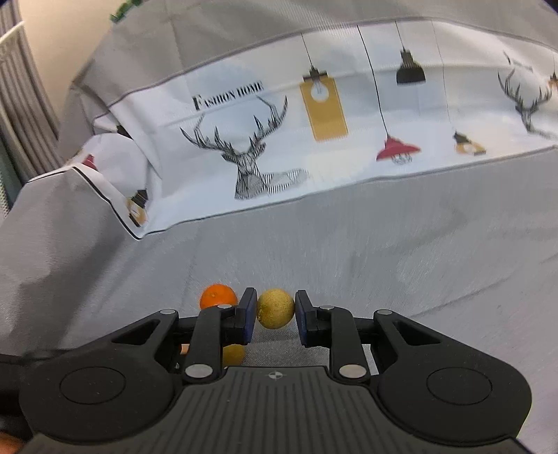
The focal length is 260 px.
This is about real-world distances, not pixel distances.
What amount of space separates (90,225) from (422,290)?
16.58 inches

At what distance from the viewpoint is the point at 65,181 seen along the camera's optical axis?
28.6cm

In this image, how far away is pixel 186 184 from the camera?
0.46 metres

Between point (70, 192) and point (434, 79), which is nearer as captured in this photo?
point (70, 192)

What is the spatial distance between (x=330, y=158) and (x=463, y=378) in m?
0.41

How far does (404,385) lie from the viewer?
0.156ft

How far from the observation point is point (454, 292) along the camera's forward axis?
195mm

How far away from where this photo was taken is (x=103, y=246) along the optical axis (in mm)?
332

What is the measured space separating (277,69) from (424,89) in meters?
0.26

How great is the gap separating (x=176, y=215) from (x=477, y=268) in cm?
43.3

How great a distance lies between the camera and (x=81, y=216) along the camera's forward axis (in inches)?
11.73

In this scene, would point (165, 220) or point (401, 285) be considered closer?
point (401, 285)

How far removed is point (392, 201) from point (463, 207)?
0.09m

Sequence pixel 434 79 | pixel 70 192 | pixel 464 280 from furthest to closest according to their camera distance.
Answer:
pixel 434 79, pixel 70 192, pixel 464 280

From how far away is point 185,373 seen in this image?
55mm

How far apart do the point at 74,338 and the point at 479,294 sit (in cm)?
46.1

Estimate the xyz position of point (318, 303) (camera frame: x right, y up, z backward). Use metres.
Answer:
(0.039, -0.064, -0.236)

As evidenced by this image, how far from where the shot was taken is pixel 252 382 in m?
0.05

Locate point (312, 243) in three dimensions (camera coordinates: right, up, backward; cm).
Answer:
(4.0, -1.0, -29.4)

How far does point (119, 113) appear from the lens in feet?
1.32

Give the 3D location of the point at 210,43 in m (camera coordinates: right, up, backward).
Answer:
(-0.116, 0.335, -0.361)

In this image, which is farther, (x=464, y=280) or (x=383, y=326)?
(x=464, y=280)

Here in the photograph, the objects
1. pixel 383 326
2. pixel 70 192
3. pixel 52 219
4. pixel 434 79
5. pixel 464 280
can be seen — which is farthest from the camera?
pixel 434 79
